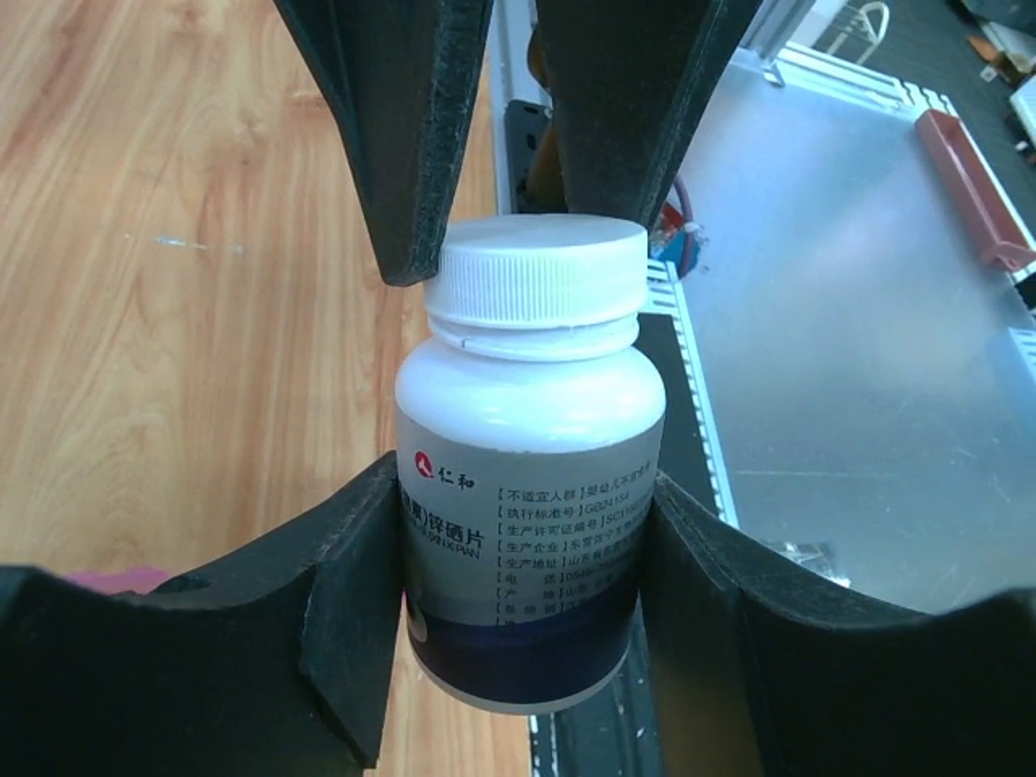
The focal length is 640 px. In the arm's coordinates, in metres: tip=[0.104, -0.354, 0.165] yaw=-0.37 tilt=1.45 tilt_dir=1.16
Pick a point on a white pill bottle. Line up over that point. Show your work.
White pill bottle: pixel (530, 400)
Going straight down, the gripper lands at: (524, 472)
Offset right in the picture ≈ -0.014 m
Offset up in the picture ≈ -0.013 m, after correcting for the viewing angle (in raw pixels, the point is above the landing spot)
Picture right, in the arm's axes = (cos(yaw), sin(yaw)) = (cos(-0.37), sin(-0.37)) = (0.932, -0.362)
Picture up, in the arm's axes = (-sin(yaw), cos(yaw)) = (0.362, 0.932)
Move = offset right × picture right + offset up × picture up = -0.014 × (0.932, -0.362) + (-0.013) × (0.362, 0.932) = (-0.018, -0.007) m
Target = tip + move = (0.104, -0.354) + (-0.018, -0.007) = (0.086, -0.361) m
Distance to move = √((-0.018)² + (-0.007)²) = 0.019 m
Lined up already (within 0.02 m)? 0.019 < 0.02, so yes
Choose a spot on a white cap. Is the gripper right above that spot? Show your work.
White cap: pixel (512, 271)
Going straight down, the gripper lands at: (524, 472)
Offset right in the picture ≈ -0.022 m
Offset up in the picture ≈ 0.000 m
Picture right, in the arm's axes = (cos(yaw), sin(yaw)) = (cos(-0.37), sin(-0.37)) = (0.932, -0.362)
Picture up, in the arm's axes = (-sin(yaw), cos(yaw)) = (0.362, 0.932)
Move = offset right × picture right + offset up × picture up = -0.022 × (0.932, -0.362) + 0.000 × (0.362, 0.932) = (-0.021, 0.008) m
Target = tip + move = (0.104, -0.354) + (-0.021, 0.008) = (0.083, -0.346) m
Distance to move = √((-0.021)² + 0.008²) = 0.022 m
Lined up (within 0.02 m)? 0.022 ≥ 0.02, so no
